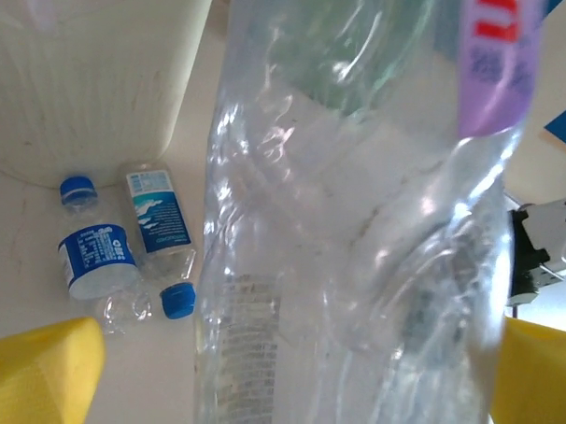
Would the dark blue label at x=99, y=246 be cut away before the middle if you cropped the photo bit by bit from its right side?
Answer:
no
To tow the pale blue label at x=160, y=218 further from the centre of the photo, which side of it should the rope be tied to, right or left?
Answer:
left
